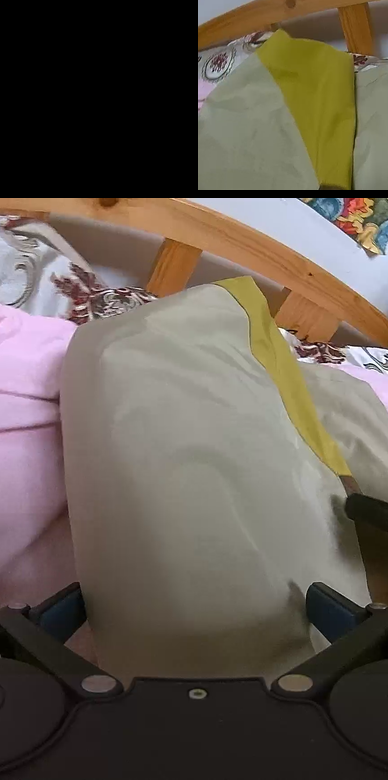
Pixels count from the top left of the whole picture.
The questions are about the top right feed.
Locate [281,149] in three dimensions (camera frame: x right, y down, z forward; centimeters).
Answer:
(-0.8, 3.7, 18.2)

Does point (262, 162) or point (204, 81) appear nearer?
point (262, 162)

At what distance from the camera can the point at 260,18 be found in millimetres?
490

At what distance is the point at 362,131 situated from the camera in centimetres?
16.5

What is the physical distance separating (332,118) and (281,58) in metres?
0.091

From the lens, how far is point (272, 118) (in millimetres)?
213

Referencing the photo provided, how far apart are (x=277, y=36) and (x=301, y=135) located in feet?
0.371

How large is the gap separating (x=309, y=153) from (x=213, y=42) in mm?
479

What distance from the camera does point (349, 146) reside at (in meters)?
0.164

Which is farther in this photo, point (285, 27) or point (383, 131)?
point (285, 27)

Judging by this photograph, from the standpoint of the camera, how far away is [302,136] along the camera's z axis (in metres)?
0.189

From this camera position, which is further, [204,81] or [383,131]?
[204,81]

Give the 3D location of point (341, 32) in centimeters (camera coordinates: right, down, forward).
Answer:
(7.7, -10.6, 43.4)

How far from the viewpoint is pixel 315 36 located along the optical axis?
0.466 m

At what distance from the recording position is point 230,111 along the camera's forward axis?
232mm

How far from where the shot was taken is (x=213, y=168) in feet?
0.590

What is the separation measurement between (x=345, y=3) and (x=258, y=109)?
0.246 m
